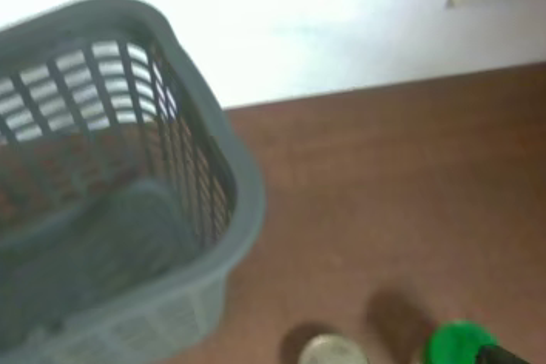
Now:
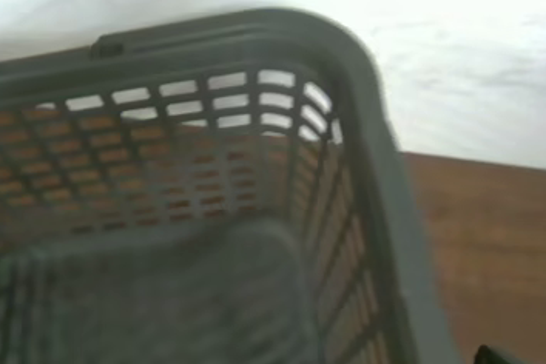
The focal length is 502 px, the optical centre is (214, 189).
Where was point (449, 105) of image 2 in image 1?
[246, 58]
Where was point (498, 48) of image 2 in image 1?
[259, 5]
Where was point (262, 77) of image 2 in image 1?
[95, 50]
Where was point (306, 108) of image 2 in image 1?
[133, 66]
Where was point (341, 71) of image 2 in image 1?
[144, 27]
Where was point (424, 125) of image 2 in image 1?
[240, 81]
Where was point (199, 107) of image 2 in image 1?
[55, 87]
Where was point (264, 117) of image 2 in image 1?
[107, 85]
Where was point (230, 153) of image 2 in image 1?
[91, 124]
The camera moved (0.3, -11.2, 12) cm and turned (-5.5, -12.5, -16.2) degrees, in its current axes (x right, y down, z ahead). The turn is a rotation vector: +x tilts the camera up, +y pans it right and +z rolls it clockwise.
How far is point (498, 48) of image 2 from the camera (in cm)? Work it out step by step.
Match in image 1: (259, 5)
Lens distortion: small
Without the rotation = (259, 5) rotated by (5.5, 12.5, 16.2) degrees = (440, -25)
Shift in y = -25 - 48 = -73 px
Pixels from centre = -25 - 189 = -214 px
Depth = (focal length * move down - pixels from centre * move ahead) / shift = (502 * (-11.2) - (-214) * 12) / (-73) = (-5622.4 - (-2568)) / (-73) = -3054.4 / (-73) = 41.8 cm
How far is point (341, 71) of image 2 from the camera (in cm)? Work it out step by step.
Match in image 1: (144, 27)
Lens distortion: small
Without the rotation = (144, 27) rotated by (5.5, 12.5, 16.2) degrees = (309, -26)
Shift in y = -26 - 71 = -97 px
Pixels from centre = -26 - 189 = -215 px
Depth = (focal length * move down - pixels from centre * move ahead) / shift = (502 * (-11.2) - (-215) * 12) / (-97) = (-5622.4 - (-2580)) / (-97) = -3042.4 / (-97) = 31.4 cm
